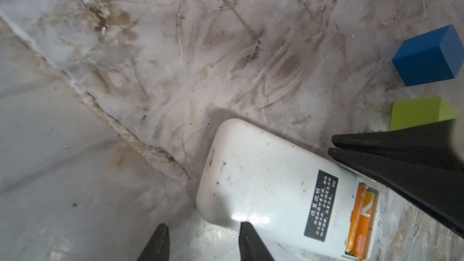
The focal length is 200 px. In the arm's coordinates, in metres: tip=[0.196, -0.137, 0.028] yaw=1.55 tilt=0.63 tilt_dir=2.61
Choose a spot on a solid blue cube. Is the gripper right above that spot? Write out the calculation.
Solid blue cube: pixel (430, 56)
Spot straight below the gripper: (188, 219)
Gap right in the picture ≈ 0.187 m
Gap up in the picture ≈ 0.103 m
Picture right, in the arm's axes = (cos(yaw), sin(yaw)) = (cos(1.55), sin(1.55)) = (0.021, 1.000)
Picture up, in the arm's axes = (-sin(yaw), cos(yaw)) = (-1.000, 0.021)
Move = gap right * picture right + gap up * picture up = 0.187 * (0.021, 1.000) + 0.103 * (-1.000, 0.021) = (-0.099, 0.189) m
Target = tip + move = (0.196, -0.137) + (-0.099, 0.189) = (0.097, 0.052) m
Distance to move = sqrt((-0.099)^2 + 0.189^2) = 0.213 m
Lined up (within 0.02 m)? 0.213 >= 0.02, so no
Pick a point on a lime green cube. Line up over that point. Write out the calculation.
Lime green cube: pixel (420, 111)
Spot straight below the gripper: (188, 219)
Gap right in the picture ≈ 0.182 m
Gap up in the picture ≈ 0.063 m
Picture right, in the arm's axes = (cos(yaw), sin(yaw)) = (cos(1.55), sin(1.55)) = (0.021, 1.000)
Picture up, in the arm's axes = (-sin(yaw), cos(yaw)) = (-1.000, 0.021)
Move = gap right * picture right + gap up * picture up = 0.182 * (0.021, 1.000) + 0.063 * (-1.000, 0.021) = (-0.059, 0.183) m
Target = tip + move = (0.196, -0.137) + (-0.059, 0.183) = (0.137, 0.046) m
Distance to move = sqrt((-0.059)^2 + 0.183^2) = 0.192 m
Lined up before the move (within 0.02 m)? 0.192 >= 0.02, so no
